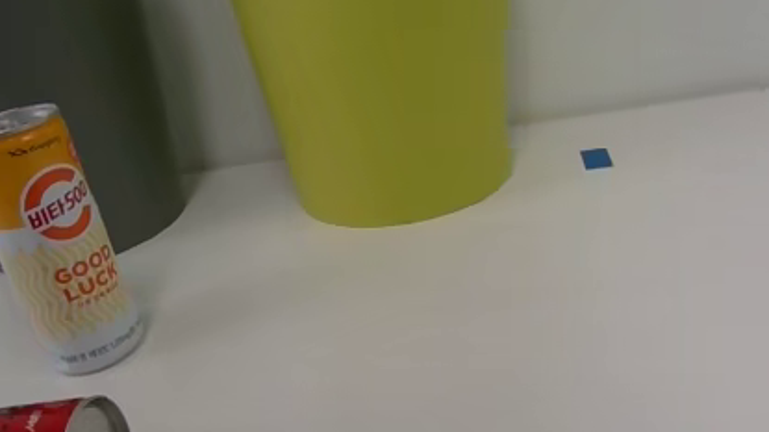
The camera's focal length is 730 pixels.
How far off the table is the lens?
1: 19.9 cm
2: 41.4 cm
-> 1
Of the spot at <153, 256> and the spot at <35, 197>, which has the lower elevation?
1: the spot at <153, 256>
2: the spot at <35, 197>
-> 1
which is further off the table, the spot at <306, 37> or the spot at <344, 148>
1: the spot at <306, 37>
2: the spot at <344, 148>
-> 1
